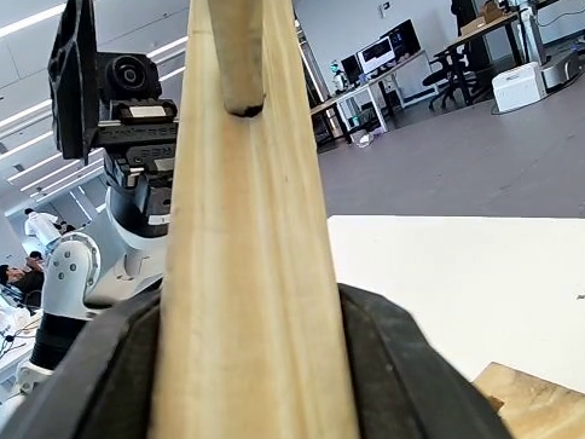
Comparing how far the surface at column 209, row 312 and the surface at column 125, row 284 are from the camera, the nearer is the surface at column 209, row 312.
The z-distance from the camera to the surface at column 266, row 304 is 0.080 meters.
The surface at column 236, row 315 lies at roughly 0.078 meters from the camera.
